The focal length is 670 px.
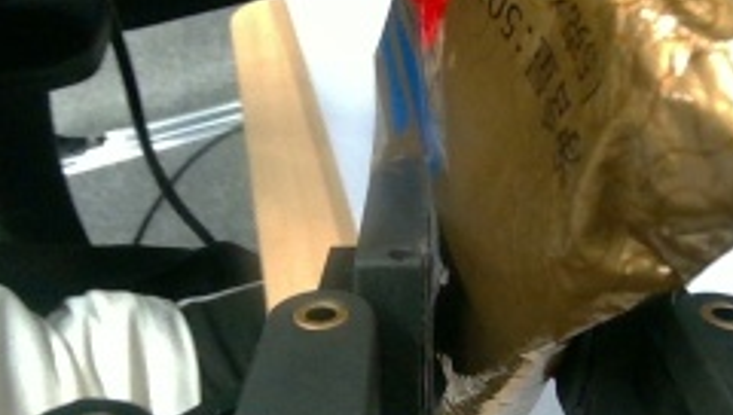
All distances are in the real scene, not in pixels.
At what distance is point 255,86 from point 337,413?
0.433 m

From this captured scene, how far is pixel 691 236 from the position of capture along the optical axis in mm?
51

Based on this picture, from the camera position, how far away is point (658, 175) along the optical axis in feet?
0.166

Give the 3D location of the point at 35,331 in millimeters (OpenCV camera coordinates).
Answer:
(-175, 65, 369)

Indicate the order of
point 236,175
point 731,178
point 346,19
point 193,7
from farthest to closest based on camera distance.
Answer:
point 193,7, point 236,175, point 346,19, point 731,178

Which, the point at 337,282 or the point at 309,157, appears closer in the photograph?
the point at 337,282

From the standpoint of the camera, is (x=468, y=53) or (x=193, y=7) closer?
(x=468, y=53)

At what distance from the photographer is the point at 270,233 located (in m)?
0.381

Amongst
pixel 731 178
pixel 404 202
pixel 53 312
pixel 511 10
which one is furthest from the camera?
pixel 53 312

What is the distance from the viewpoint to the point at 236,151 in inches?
55.57

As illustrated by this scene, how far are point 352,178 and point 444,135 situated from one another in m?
0.287

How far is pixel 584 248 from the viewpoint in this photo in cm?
5.9

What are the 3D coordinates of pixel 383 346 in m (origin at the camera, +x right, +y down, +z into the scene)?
(0.002, 0.016, 0.078)

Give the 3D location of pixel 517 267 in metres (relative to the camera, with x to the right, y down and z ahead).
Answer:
(0.016, 0.006, 0.071)

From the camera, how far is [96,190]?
1433 mm

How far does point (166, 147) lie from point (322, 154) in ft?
3.697

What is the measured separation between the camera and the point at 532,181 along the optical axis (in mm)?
66

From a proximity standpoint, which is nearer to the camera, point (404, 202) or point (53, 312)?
point (404, 202)

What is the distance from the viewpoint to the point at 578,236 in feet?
0.194

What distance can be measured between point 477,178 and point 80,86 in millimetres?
1771

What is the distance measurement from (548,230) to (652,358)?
2.5 cm

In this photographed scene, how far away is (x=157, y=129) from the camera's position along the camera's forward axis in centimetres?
150.3
